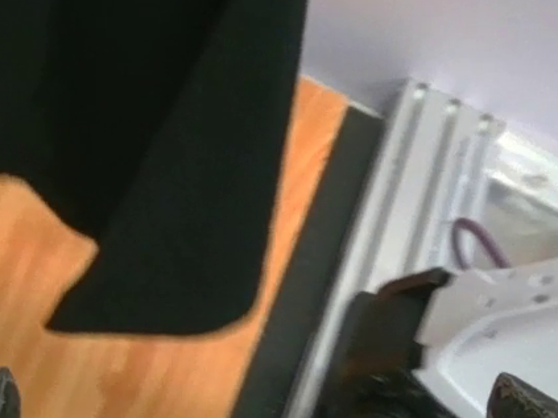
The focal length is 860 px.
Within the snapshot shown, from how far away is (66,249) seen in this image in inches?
21.66

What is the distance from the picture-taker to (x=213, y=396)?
1.741 ft

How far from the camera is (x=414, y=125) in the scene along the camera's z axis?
702 mm

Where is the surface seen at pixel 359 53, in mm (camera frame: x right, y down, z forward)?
(66, -128, 731)

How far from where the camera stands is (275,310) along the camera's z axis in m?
0.578

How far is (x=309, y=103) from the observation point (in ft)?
2.234

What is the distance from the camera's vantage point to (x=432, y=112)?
0.716 meters

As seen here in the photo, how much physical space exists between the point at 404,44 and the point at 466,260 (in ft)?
0.608

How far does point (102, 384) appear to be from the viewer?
0.510 meters

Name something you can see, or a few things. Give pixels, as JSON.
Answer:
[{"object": "t-shirt", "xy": [54, 5]}]

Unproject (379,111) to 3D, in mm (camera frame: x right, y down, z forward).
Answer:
(83, -80, 732)

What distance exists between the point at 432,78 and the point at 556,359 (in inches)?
15.75

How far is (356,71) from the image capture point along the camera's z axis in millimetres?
736

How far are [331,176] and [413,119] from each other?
0.098 m
